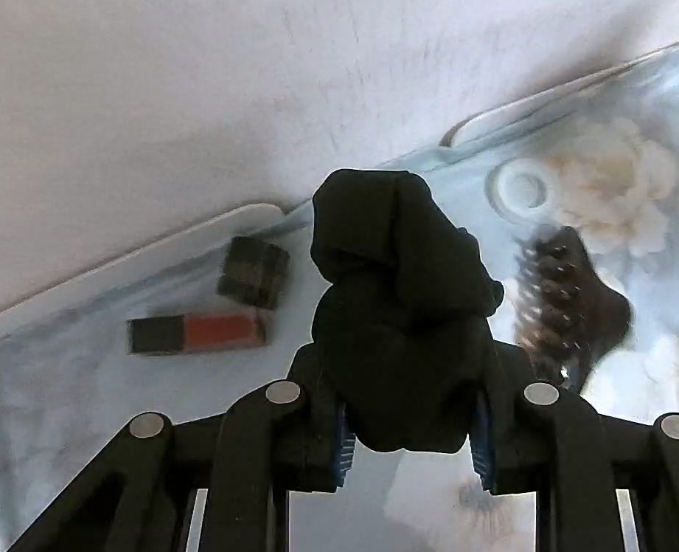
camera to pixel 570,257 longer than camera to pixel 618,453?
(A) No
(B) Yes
B
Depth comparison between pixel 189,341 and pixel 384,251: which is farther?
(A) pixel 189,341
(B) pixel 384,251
A
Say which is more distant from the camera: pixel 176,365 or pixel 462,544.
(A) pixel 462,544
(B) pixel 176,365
B
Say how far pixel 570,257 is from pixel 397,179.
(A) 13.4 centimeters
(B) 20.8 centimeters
A
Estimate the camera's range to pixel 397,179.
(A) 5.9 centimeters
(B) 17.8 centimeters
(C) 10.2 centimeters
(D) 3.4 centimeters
C
